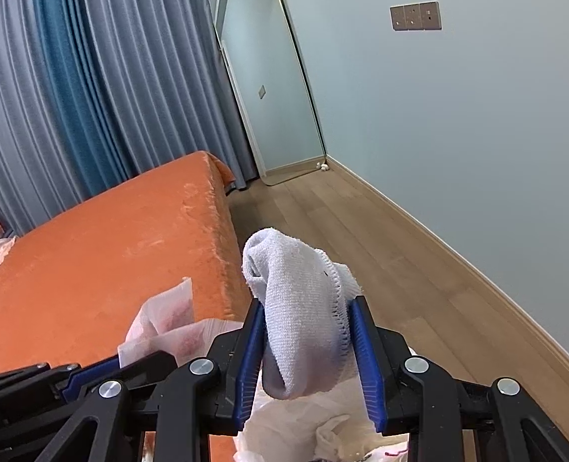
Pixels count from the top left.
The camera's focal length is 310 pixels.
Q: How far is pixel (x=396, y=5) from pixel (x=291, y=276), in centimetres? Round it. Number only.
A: 114
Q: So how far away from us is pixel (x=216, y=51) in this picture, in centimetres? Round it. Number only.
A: 176
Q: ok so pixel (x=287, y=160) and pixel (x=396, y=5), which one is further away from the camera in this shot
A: pixel (x=287, y=160)
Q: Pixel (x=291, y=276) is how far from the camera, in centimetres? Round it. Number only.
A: 10
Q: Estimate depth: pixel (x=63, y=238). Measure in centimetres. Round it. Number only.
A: 117
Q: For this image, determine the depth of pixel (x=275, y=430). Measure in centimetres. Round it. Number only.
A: 38
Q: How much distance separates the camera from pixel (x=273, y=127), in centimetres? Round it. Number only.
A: 208
